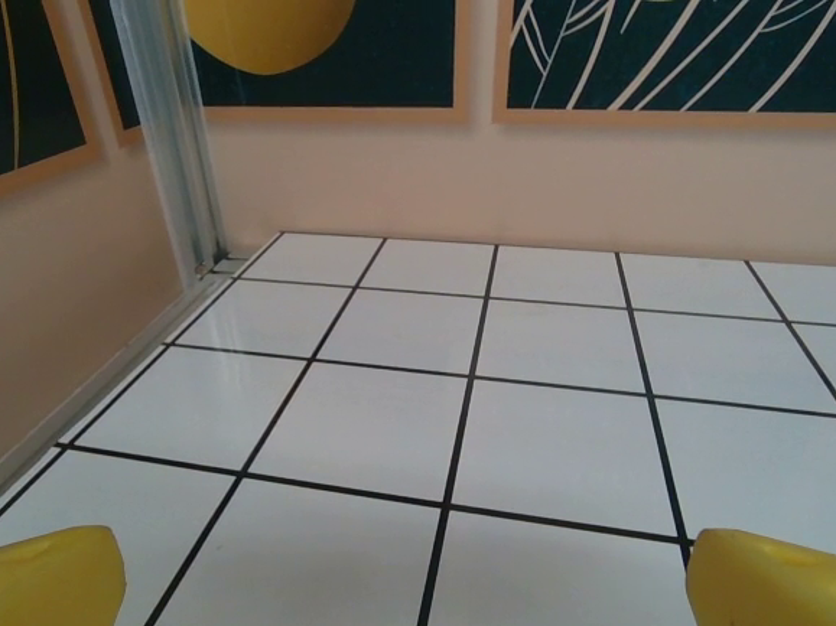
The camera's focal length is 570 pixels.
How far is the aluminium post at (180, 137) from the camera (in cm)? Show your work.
True span: about 5.3 cm
Opposite edges: (147, 146), (206, 131)
Apparent span = sqrt((206 - 147)^2 + (146 - 131)^2) = 61 px
Distance from the camera = focal length * true span / apparent span = 570 * 5.3 / 61 = 49.5 cm
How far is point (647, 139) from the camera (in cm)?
43.5
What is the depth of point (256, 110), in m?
0.486
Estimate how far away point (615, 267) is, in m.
0.456
